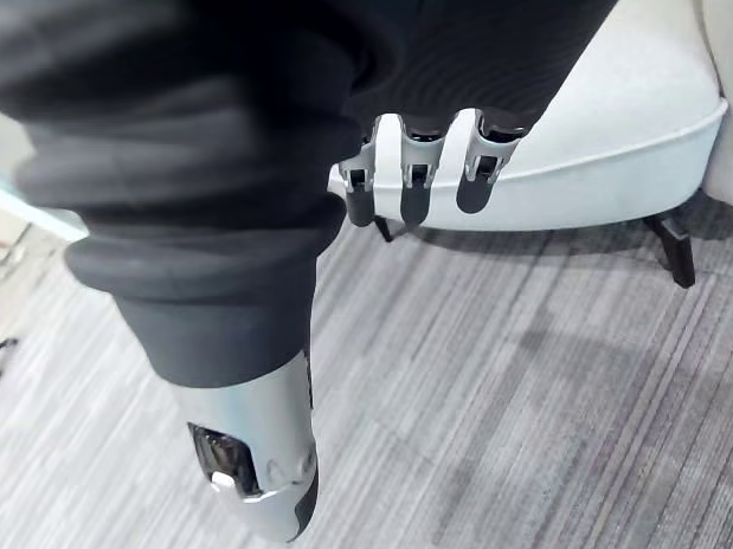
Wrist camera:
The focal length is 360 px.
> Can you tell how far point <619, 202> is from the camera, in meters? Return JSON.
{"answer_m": 0.376}
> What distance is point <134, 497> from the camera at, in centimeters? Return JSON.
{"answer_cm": 102.0}
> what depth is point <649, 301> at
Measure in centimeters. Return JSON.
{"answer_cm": 55.3}
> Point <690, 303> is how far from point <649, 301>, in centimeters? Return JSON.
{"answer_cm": 4.9}
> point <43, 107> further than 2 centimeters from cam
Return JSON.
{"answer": true}
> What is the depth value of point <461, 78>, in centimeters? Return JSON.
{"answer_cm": 8.6}
